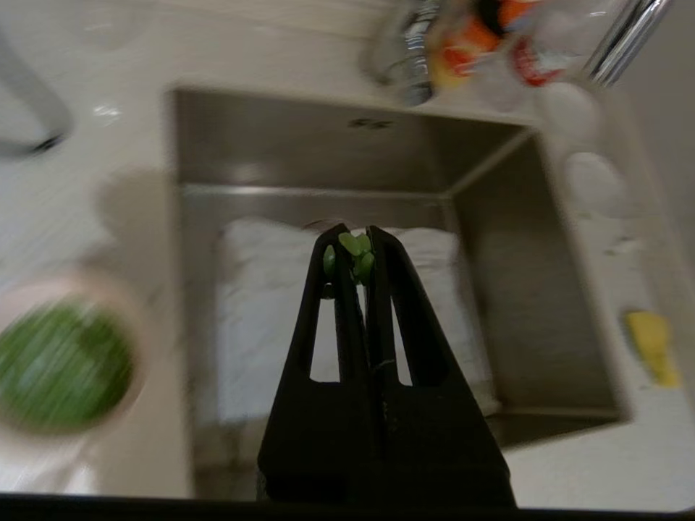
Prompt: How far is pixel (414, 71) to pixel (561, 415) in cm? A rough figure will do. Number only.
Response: 47

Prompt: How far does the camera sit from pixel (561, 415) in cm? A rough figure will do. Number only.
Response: 63

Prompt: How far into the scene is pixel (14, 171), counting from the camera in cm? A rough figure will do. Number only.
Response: 36

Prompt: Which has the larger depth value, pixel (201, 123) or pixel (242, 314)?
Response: pixel (242, 314)

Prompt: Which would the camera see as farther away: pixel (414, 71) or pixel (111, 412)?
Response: pixel (414, 71)

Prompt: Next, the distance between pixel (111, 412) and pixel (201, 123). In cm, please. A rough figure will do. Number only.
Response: 32

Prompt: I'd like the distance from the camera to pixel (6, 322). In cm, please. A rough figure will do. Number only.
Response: 32

